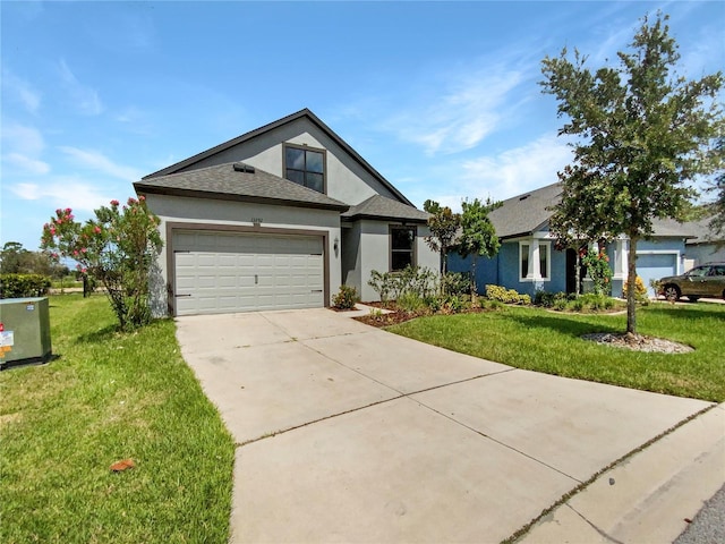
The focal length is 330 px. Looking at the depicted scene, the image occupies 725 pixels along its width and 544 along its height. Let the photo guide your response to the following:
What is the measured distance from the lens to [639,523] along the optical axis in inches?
84.9

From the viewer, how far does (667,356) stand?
18.8 feet

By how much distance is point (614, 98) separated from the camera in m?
6.59

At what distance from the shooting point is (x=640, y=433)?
3.28m

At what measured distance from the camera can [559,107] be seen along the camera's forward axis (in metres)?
7.02

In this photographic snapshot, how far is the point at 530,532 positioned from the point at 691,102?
793cm

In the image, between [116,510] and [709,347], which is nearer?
[116,510]

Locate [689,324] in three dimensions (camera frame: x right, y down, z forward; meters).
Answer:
(8.31, 1.34, 8.45)

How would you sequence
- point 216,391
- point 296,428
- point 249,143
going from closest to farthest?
point 296,428, point 216,391, point 249,143

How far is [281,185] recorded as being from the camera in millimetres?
11773

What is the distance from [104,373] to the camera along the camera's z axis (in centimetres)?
496

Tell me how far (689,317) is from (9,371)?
15195 mm

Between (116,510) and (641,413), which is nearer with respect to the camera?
(116,510)

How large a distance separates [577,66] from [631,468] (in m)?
7.32

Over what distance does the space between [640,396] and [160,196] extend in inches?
440

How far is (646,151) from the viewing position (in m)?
6.01

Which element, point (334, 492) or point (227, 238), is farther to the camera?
point (227, 238)

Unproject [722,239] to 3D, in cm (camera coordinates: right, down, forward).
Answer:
(1120, -101, 1034)

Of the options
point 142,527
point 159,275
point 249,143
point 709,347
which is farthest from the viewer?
point 249,143

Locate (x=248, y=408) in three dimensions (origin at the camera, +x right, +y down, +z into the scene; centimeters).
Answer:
(-132, 158, 385)

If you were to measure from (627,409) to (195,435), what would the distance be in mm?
4670

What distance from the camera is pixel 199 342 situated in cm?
685

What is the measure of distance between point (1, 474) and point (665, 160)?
9430mm
